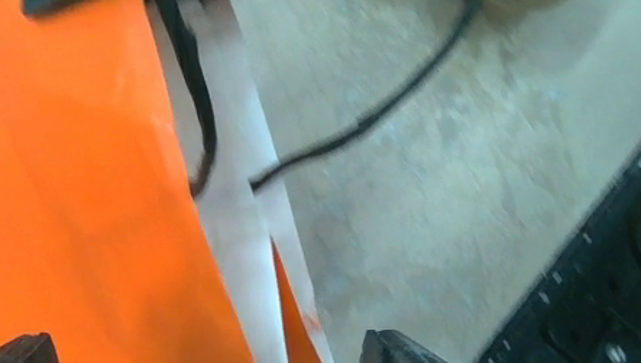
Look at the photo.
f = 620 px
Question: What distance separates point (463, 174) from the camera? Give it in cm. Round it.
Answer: approx. 40 cm

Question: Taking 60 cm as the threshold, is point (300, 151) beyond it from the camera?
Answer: no

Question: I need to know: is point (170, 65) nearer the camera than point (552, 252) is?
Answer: yes

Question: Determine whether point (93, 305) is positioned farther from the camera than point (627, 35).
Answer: no

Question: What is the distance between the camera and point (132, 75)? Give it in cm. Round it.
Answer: approx. 18 cm

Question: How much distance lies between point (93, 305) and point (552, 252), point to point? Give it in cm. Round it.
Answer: approx. 28 cm

